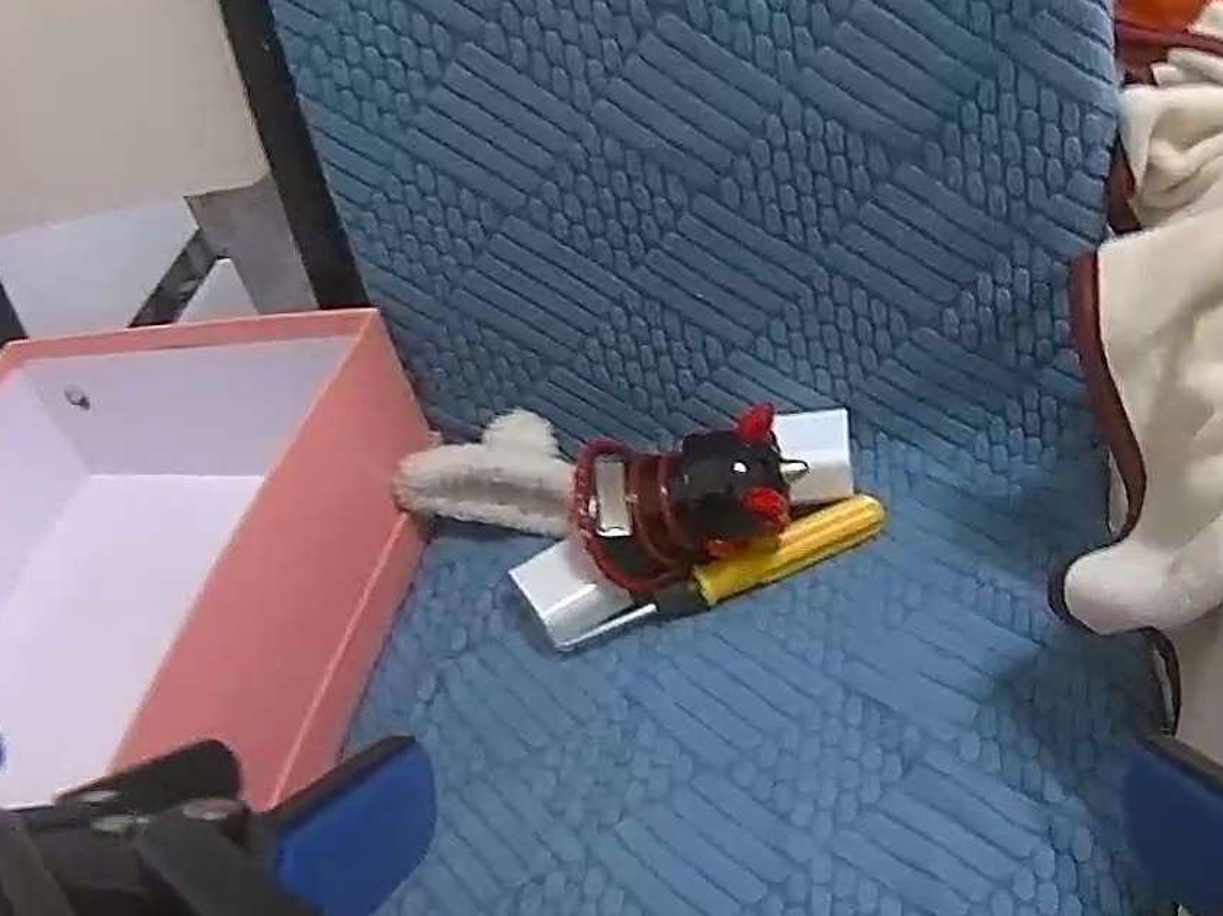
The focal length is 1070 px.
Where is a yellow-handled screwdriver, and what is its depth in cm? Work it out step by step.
Position in the image: (780, 552)
Edges: (571, 643), (884, 507)
Apparent size = √((884 - 571)² + (643 - 507)²) = 341 px
Physical size ≈ 16.5 cm
Distance from the camera = focal length · physical size / apparent size = 1070 · 16.5 / 341 = 51.8 cm
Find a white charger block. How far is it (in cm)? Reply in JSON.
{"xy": [580, 598], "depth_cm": 51.0}
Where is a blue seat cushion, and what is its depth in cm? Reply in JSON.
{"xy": [766, 755], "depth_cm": 44.3}
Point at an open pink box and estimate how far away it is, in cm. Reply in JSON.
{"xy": [301, 552], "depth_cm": 48.1}
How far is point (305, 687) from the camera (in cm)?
48.3
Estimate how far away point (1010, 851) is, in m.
0.395
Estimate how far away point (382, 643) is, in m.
0.538
